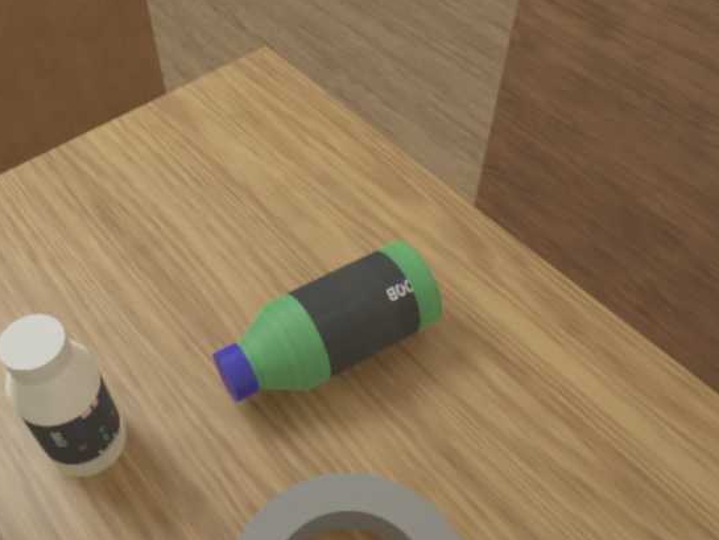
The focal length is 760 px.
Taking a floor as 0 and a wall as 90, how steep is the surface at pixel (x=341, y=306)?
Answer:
18 degrees
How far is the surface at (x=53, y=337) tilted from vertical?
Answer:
90 degrees
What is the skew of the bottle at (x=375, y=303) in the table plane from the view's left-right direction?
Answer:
33 degrees
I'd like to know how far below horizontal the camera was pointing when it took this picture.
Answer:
51 degrees
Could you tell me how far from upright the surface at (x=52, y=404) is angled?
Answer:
23 degrees
